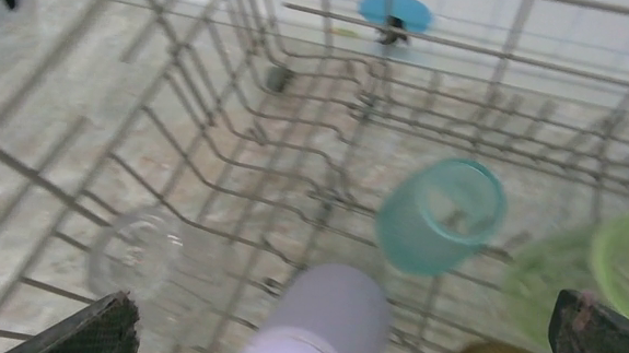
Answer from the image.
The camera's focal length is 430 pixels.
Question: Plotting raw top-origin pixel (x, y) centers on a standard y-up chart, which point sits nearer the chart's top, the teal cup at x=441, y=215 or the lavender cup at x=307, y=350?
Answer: The lavender cup.

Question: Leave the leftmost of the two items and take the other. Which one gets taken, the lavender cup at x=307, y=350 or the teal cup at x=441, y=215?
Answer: The teal cup.

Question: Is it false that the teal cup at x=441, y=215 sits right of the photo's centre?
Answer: No.

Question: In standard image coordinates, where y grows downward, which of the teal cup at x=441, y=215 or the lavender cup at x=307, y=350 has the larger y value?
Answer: The lavender cup.

